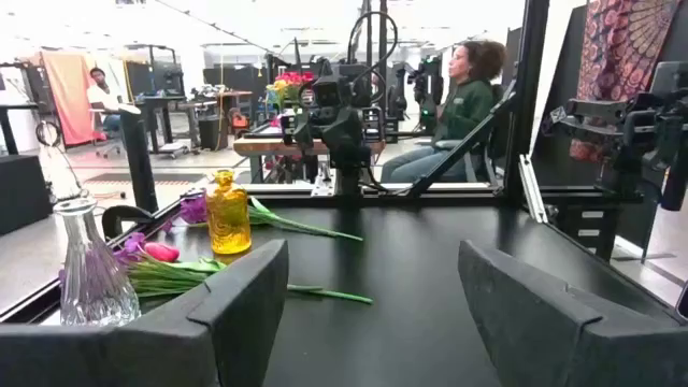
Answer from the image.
Who is nearer to the camera, the surface at (257,75) or the surface at (495,19)?
the surface at (495,19)

Tell me how far into the scene the surface at (213,60) sits, measured from the camera. [m]
about 4.68 m

How far into the scene is the surface at (165,169), counting from the camera (m)?
about 4.04 m

Farther one, the surface at (575,177) or the surface at (202,54)?
the surface at (202,54)

